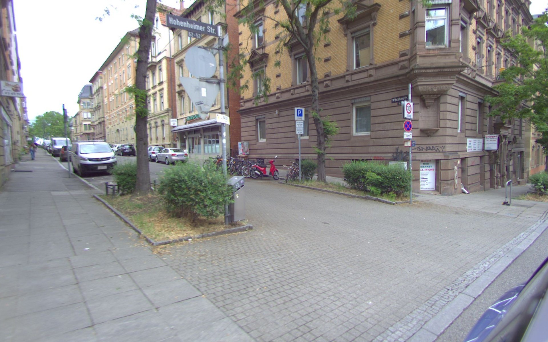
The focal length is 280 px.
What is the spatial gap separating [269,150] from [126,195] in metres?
14.1

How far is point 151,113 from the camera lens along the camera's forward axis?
26.0 ft

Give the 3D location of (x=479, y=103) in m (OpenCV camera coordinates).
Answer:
(12.01, -3.52, 16.23)

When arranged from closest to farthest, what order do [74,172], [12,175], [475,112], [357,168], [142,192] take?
1. [142,192]
2. [357,168]
3. [12,175]
4. [475,112]
5. [74,172]

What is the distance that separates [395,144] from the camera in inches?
556

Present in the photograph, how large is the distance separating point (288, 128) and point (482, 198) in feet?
38.2

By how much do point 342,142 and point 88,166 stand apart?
46.9 ft

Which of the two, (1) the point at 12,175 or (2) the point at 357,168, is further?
(1) the point at 12,175

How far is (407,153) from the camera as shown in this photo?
1367 cm

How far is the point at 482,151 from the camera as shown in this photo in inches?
649

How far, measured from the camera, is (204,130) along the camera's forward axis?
1164 inches

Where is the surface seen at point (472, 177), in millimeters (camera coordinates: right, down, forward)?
(10824, 520, 15188)

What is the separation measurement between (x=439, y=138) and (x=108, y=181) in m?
13.9

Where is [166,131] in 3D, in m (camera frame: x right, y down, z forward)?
(-13.83, -4.63, 37.73)

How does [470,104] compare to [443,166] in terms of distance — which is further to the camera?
[470,104]

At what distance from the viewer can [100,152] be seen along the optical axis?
1639 centimetres

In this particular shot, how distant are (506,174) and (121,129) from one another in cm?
5953

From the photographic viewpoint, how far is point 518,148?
22.9m

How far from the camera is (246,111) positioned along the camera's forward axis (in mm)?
23415

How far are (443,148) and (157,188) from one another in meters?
12.9

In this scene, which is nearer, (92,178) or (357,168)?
(357,168)

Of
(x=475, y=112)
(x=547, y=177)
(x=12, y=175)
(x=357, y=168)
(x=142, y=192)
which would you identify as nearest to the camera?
(x=142, y=192)

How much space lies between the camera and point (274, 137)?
69.2 feet
